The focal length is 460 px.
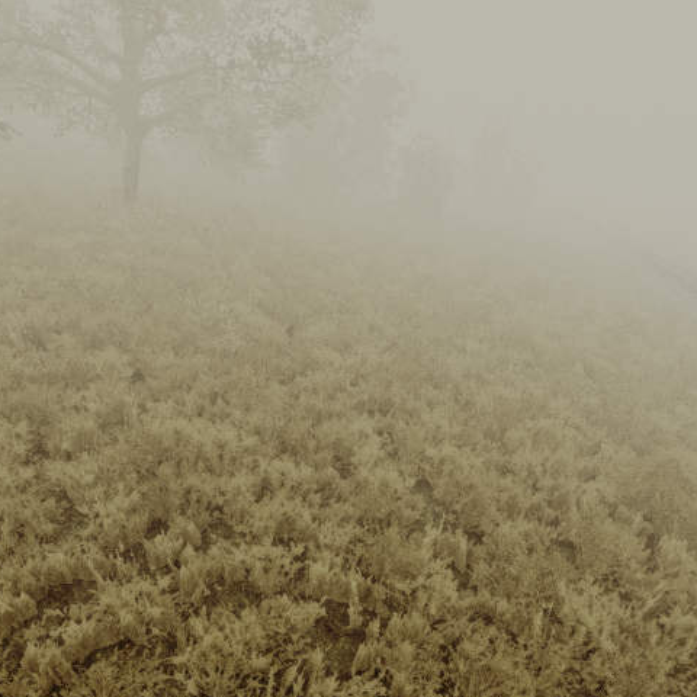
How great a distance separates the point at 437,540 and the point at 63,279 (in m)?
8.09

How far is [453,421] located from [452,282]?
795 cm

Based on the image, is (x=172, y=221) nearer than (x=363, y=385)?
No

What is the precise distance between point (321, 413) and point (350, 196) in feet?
79.8

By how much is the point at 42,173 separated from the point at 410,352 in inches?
593

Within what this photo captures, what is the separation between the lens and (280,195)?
926 inches

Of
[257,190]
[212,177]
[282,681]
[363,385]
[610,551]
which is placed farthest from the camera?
[212,177]

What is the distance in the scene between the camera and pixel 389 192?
34959 mm

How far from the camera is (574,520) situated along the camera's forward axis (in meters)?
4.48

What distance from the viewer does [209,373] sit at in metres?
6.81

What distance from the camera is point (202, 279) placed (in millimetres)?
10698

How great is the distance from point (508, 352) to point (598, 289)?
33.5ft

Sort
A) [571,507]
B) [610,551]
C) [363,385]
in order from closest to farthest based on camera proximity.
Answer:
[610,551] < [571,507] < [363,385]

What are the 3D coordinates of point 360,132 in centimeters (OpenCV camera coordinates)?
(80, -1133, 2600)

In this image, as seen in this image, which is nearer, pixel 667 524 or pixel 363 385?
pixel 667 524

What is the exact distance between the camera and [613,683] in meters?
3.30

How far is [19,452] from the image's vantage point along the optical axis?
14.3ft

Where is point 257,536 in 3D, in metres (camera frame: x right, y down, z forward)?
(-0.79, 1.68, 4.07)

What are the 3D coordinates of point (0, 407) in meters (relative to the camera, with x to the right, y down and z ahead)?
(-3.44, 0.62, 4.90)

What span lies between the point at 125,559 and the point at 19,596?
0.73 metres

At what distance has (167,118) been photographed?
15.4 metres

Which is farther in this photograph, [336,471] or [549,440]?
[549,440]

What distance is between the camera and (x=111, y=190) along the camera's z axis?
15673 millimetres
